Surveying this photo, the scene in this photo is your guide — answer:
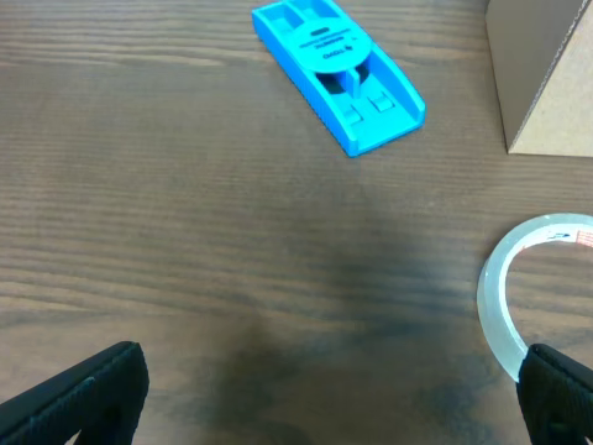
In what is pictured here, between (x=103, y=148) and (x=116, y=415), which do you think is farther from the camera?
(x=103, y=148)

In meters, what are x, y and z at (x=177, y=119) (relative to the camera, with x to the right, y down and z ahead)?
(-0.076, -0.066, 0.263)

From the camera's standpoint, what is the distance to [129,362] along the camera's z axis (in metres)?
0.10

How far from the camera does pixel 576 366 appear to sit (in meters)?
0.08

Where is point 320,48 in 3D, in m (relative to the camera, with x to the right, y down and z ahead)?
(0.015, -0.107, 0.247)

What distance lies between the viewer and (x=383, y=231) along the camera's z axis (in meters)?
0.21

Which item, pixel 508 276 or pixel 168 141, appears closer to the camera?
pixel 508 276

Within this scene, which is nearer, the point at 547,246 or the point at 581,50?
the point at 581,50

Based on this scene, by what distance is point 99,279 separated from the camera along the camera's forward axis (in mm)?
210

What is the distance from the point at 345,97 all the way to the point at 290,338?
0.483 ft

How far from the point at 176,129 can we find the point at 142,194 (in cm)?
5.0

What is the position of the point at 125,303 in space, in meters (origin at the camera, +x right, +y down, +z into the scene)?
(-0.083, 0.039, 0.201)

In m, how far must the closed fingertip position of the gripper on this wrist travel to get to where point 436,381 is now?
0.10

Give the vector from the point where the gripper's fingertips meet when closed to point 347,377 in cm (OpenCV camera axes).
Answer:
(1.5, 3.3, 7.7)

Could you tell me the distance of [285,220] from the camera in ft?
0.71

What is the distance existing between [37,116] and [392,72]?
0.763 feet

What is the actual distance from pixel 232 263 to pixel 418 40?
0.21 m

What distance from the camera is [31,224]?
0.23 m

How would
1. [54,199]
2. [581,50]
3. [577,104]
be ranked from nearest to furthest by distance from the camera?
[581,50] < [577,104] < [54,199]

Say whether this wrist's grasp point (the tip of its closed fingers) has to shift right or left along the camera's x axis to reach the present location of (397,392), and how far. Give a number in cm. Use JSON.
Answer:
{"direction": "right", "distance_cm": 3.6}

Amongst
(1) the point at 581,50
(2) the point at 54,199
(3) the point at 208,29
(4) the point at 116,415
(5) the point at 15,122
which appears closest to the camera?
(4) the point at 116,415

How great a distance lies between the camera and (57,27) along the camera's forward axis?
0.33 meters

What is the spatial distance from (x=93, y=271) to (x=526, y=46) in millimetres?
253

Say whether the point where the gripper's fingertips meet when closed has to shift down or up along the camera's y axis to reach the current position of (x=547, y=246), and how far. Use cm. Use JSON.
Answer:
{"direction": "up", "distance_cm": 2.2}

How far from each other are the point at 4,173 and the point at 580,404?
0.30 metres

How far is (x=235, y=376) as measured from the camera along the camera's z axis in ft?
0.58

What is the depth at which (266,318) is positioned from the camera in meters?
0.19
